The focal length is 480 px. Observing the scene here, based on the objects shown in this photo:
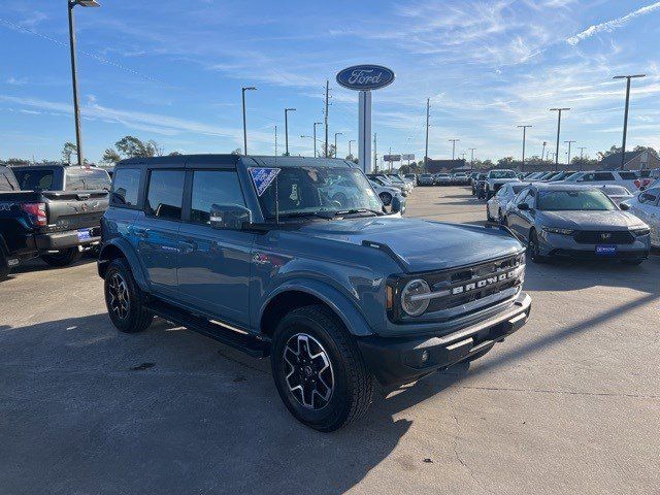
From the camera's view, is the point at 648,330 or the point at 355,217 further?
the point at 648,330

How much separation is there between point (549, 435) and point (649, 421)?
82cm

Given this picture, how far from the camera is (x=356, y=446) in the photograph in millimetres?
3258

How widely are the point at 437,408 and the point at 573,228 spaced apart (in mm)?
6292

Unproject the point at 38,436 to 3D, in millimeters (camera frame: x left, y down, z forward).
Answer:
(2097, 1362, 3426)

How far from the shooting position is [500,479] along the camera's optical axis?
287 cm

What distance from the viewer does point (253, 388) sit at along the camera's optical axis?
4137mm

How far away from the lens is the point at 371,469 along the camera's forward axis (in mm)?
3004

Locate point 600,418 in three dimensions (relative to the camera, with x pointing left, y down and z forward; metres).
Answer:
(-2.03, 1.28, 3.57)

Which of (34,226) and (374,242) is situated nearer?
(374,242)

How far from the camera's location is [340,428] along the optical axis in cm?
334

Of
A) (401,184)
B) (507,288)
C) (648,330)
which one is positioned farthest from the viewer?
(401,184)

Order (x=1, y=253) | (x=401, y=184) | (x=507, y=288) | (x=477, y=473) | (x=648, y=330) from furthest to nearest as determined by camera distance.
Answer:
(x=401, y=184), (x=1, y=253), (x=648, y=330), (x=507, y=288), (x=477, y=473)

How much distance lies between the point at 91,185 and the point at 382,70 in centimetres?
2411

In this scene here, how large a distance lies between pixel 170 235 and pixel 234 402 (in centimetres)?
180

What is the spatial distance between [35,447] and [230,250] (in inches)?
76.5

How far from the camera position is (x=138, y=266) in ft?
17.3

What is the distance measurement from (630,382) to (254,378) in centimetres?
333

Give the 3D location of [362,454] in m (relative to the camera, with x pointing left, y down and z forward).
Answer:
(-0.22, 1.37, 3.16)

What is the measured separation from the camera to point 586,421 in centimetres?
353

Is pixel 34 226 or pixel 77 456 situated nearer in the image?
pixel 77 456

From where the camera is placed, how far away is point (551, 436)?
10.9 ft

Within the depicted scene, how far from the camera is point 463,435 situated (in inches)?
132
